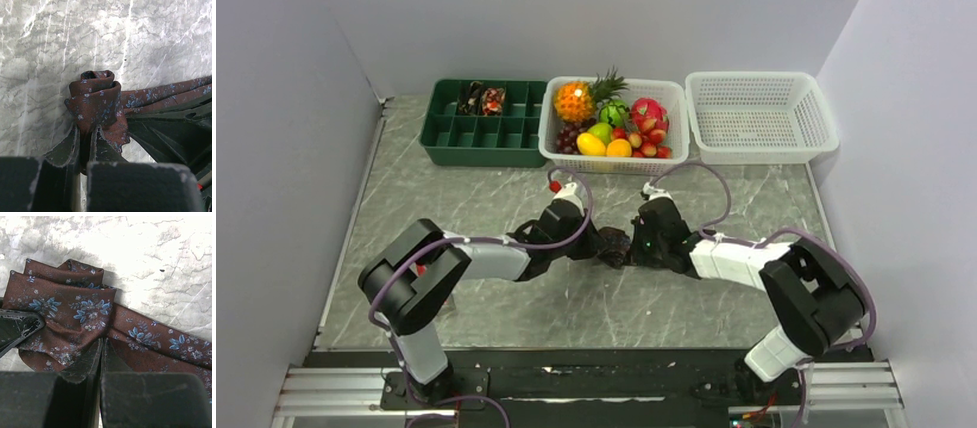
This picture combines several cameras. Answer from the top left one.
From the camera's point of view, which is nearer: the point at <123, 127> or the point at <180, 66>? the point at <123, 127>
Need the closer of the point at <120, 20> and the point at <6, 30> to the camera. the point at <6, 30>
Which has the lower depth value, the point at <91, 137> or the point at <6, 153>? the point at <91, 137>
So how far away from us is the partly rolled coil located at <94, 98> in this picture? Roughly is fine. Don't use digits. thirteen centimetres
